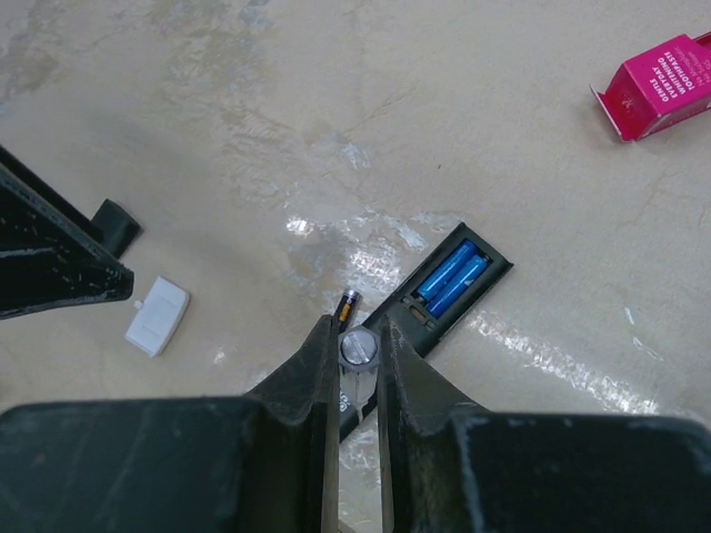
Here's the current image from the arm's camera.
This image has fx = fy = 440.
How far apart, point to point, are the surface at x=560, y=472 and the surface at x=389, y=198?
That's roughly 260mm.
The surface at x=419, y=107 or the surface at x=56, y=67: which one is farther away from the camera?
The surface at x=56, y=67, it's more distant.
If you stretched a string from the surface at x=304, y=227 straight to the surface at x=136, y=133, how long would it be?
Roughly 174mm in a straight line.
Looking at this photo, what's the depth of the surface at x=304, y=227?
I'd estimate 294mm.
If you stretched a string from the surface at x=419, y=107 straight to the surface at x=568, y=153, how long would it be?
Looks like 100mm.
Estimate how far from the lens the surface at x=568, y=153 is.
Estimated at 263mm.
